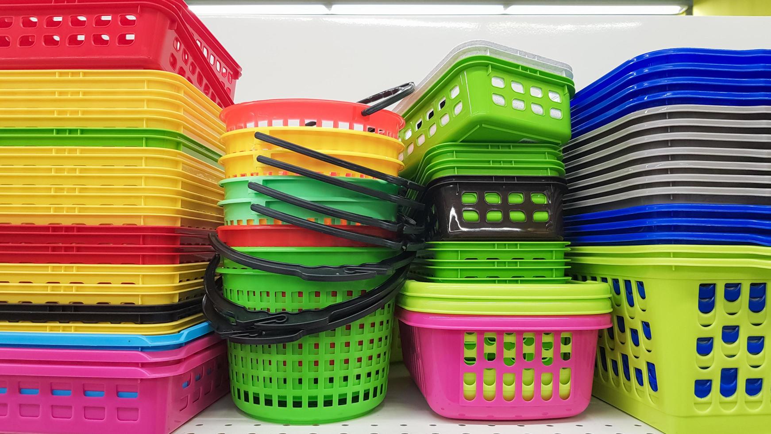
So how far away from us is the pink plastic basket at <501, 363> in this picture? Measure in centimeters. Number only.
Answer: 52.4
